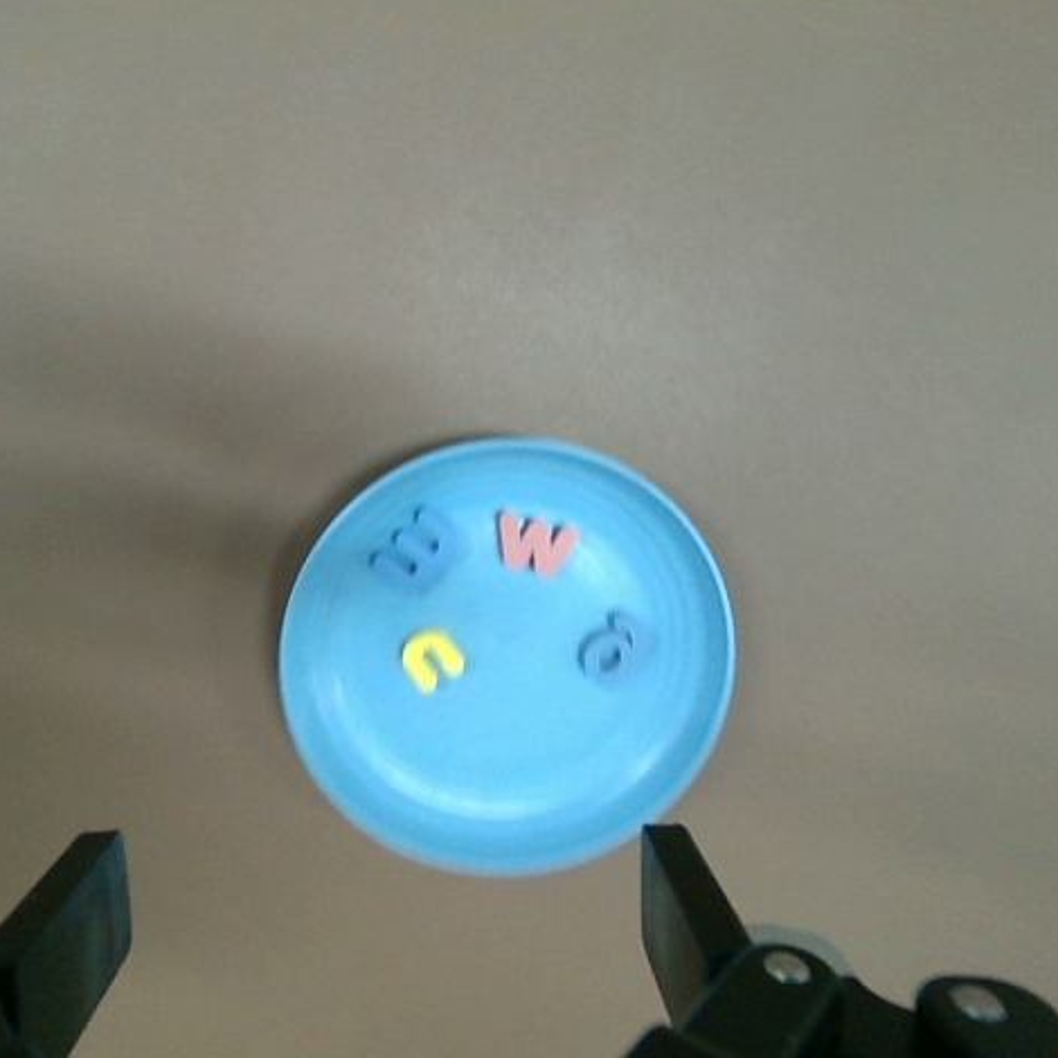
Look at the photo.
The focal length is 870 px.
From the image, the width of the blue plate is estimated at 19.5 centimetres.
